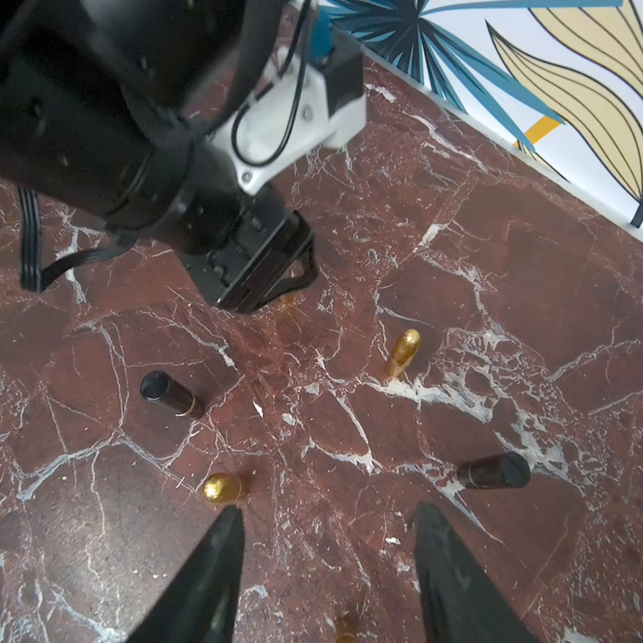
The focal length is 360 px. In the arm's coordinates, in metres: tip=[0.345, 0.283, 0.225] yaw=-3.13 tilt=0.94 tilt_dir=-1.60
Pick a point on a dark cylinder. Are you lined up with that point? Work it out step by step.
Dark cylinder: at (499, 472)
Going straight down, the gripper lands at: (312, 518)
Gap right in the image ≈ 0.117 m
Gap up in the image ≈ 0.027 m
Image right, in the arm's axes = (cos(yaw), sin(yaw)) = (cos(-3.13), sin(-3.13)) = (-1.000, -0.012)
Image up, in the arm's axes = (-sin(yaw), cos(yaw)) = (0.012, -1.000)
Move = gap right × image right + gap up × image up = 0.117 × (-1.000, -0.012) + 0.027 × (0.012, -1.000) = (-0.117, -0.028) m
Goal = tip + move = (0.345, 0.283) + (-0.117, -0.028) = (0.228, 0.255) m
Distance to move = √((-0.117)² + (-0.028)²) = 0.120 m
Lined up (within 0.02 m)? 0.120 ≥ 0.02, so no
